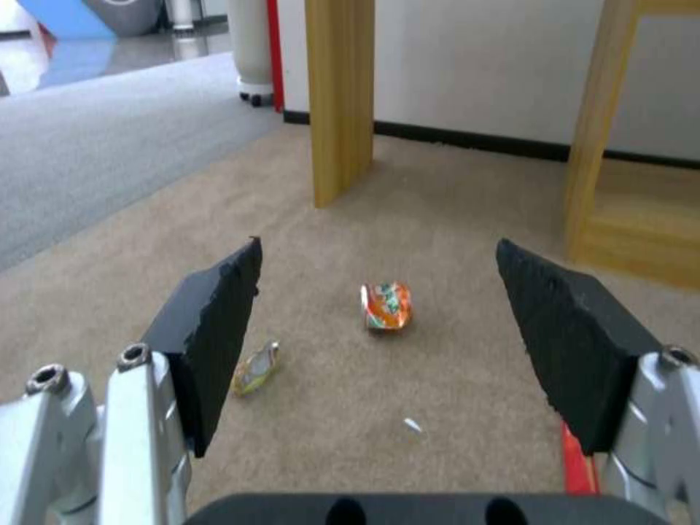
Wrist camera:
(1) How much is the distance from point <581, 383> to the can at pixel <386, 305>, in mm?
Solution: 590 millimetres.
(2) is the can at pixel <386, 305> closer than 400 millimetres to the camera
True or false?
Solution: False.
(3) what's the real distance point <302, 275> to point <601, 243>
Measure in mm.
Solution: 678 millimetres.
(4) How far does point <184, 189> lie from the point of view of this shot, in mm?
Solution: 1209 millimetres.
